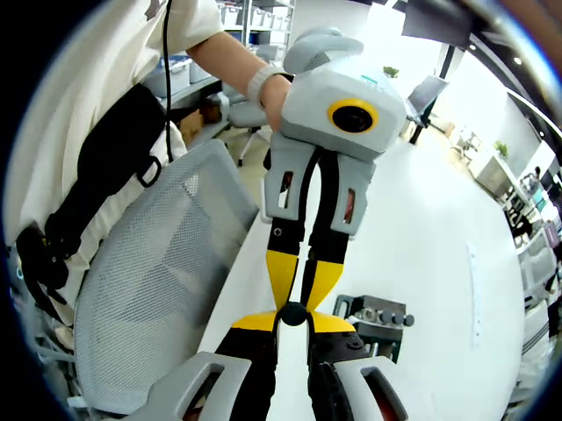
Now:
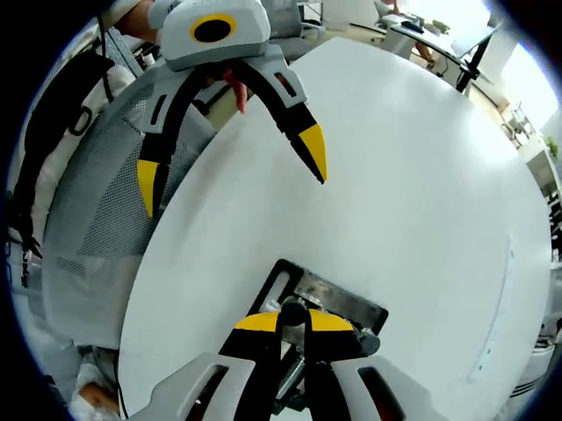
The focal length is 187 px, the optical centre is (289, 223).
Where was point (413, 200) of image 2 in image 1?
[399, 242]
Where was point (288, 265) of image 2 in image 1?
[346, 297]
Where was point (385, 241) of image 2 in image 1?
[390, 270]
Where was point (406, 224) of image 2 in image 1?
[399, 257]
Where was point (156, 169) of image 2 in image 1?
moved
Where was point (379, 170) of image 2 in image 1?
[377, 228]
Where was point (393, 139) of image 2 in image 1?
[380, 205]
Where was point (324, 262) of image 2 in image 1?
[363, 290]
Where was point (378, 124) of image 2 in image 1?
[369, 195]
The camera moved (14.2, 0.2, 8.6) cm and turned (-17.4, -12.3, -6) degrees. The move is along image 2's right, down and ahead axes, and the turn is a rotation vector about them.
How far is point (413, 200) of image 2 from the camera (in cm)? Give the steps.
Match in image 1: (399, 242)
Lens distortion: too large to triangulate
Depth ~ 20.6 cm
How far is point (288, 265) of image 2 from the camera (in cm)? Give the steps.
Match in image 1: (346, 297)
Lens distortion: too large to triangulate
Depth ~ 19.1 cm
